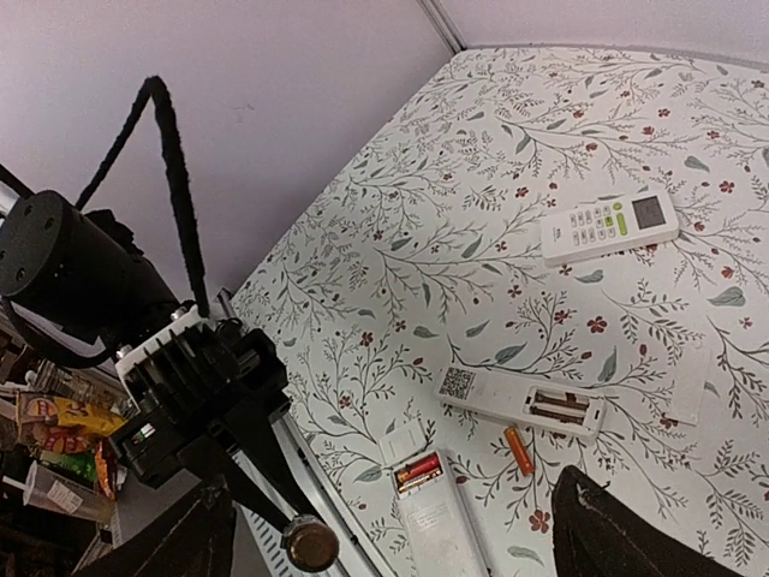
Question: For the white remote control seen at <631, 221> and the red-orange battery seen at <428, 463>, which is closer to the gripper's fingertips?
Answer: red-orange battery

Question: Horizontally in the photo, is the path from the orange battery seen at <511, 433> to the white remote control to the right or to the left?
Answer: right

Question: With the orange battery seen at <511, 433> as the reference, is the white remote control down or up on screen?
Answer: up

